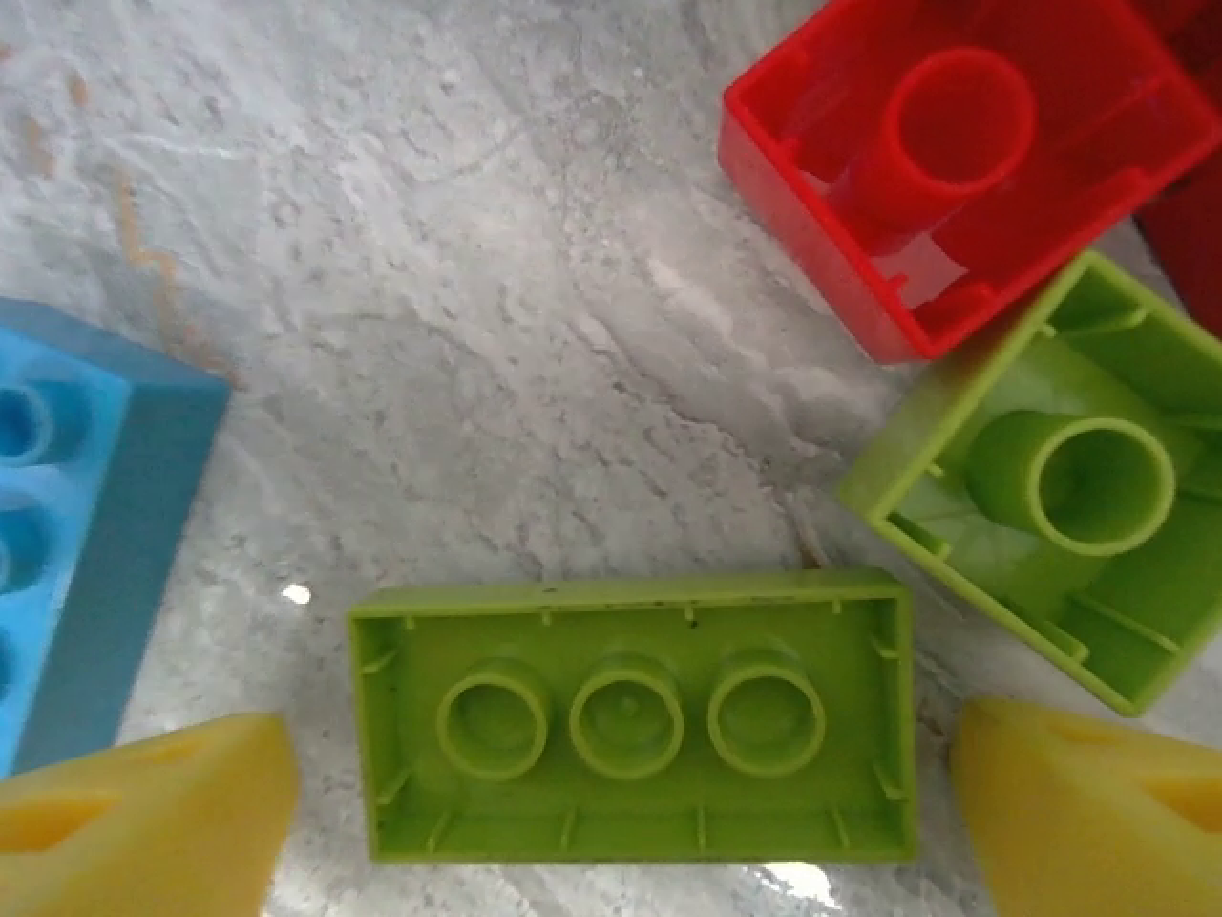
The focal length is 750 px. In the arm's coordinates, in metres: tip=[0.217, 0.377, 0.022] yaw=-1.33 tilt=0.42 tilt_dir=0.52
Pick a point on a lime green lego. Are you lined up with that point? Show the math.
Lime green lego: at (631, 717)
Going straight down, the gripper lands at: (622, 741)
Error right in the image ≈ 0.001 m
Error up in the image ≈ 0.004 m
Image right, in the arm's axes = (cos(yaw), sin(yaw)) = (cos(-1.33), sin(-1.33)) = (0.238, -0.971)
Image up, in the arm's axes = (-sin(yaw), cos(yaw)) = (0.971, 0.238)
Move = error right * image right + error up * image up = 0.001 * (0.238, -0.971) + 0.004 * (0.971, 0.238) = (0.004, 0.000) m
Goal = tip + move = (0.217, 0.377) + (0.004, 0.000) = (0.221, 0.377) m
Distance to move = sqrt(0.004^2 + 0.000^2) = 0.004 m
Lined up (within 0.02 m)? 0.004 < 0.02, so yes
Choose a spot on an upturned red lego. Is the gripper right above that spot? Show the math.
Upturned red lego: at (965, 163)
Going straight down, the gripper lands at: (622, 741)
Error right in the image ≈ 0.036 m
Error up in the image ≈ 0.063 m
Image right, in the arm's axes = (cos(yaw), sin(yaw)) = (cos(-1.33), sin(-1.33)) = (0.238, -0.971)
Image up, in the arm's axes = (-sin(yaw), cos(yaw)) = (0.971, 0.238)
Move = error right * image right + error up * image up = 0.036 * (0.238, -0.971) + 0.063 * (0.971, 0.238) = (0.070, -0.020) m
Goal = tip + move = (0.217, 0.377) + (0.070, -0.020) = (0.287, 0.357) m
Distance to move = sqrt(0.070^2 + (-0.020)^2) = 0.073 m
Lined up (within 0.02 m)? 0.073 >= 0.02, so no
